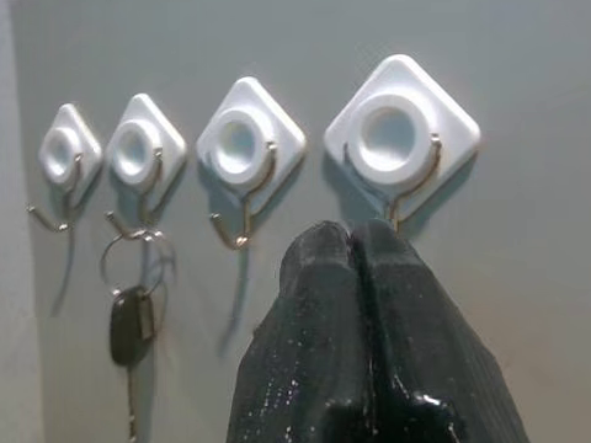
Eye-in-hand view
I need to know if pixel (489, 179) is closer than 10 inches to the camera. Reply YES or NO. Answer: YES
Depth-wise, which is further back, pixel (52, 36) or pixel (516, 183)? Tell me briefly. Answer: As for pixel (52, 36) and pixel (516, 183), the farther away is pixel (52, 36).
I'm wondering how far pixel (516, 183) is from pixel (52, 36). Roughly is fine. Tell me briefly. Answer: The real-world distance between pixel (52, 36) and pixel (516, 183) is approximately 9 inches.
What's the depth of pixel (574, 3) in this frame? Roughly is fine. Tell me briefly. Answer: In this image, the depth of pixel (574, 3) is roughly 5 inches.
